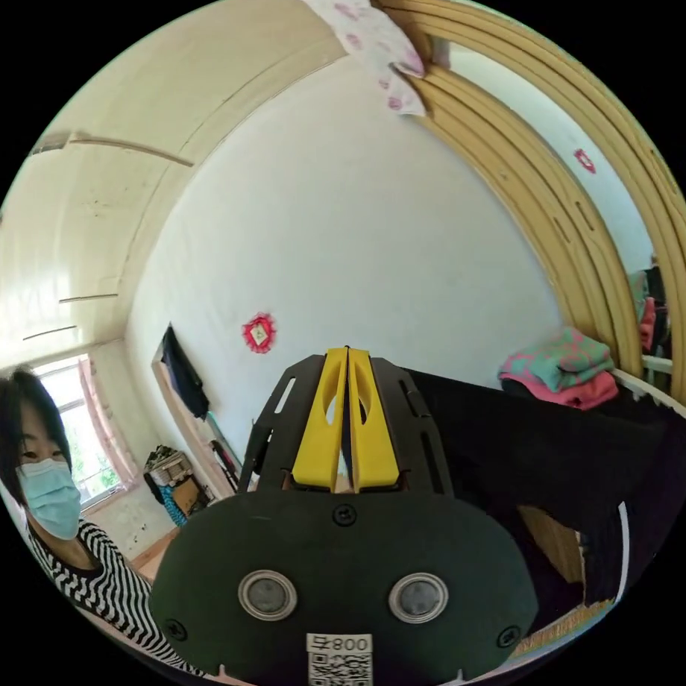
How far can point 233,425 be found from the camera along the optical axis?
133.4 cm

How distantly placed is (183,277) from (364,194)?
4.799ft

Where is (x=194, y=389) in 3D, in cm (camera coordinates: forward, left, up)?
(136.8, 115.9, -34.4)

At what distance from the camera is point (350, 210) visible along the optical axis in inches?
33.88

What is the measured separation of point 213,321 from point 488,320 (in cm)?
154.6

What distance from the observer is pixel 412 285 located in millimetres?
819

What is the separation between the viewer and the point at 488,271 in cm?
70.0

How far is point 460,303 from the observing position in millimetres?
759

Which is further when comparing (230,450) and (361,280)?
(230,450)

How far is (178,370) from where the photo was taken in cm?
136.8

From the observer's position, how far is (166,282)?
1469mm

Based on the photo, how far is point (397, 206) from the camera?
78.9 cm

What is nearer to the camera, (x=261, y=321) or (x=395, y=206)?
(x=395, y=206)

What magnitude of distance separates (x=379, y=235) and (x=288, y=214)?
51.0 cm

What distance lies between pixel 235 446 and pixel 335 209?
169.0cm

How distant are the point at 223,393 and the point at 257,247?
990 millimetres

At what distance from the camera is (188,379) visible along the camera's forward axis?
4.498 feet

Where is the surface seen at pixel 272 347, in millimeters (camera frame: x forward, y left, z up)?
(1101, 381, -19)

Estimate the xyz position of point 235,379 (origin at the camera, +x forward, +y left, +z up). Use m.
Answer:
(1.248, 0.701, -0.231)

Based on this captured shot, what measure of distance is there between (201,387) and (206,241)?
3.598 ft

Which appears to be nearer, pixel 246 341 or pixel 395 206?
pixel 395 206
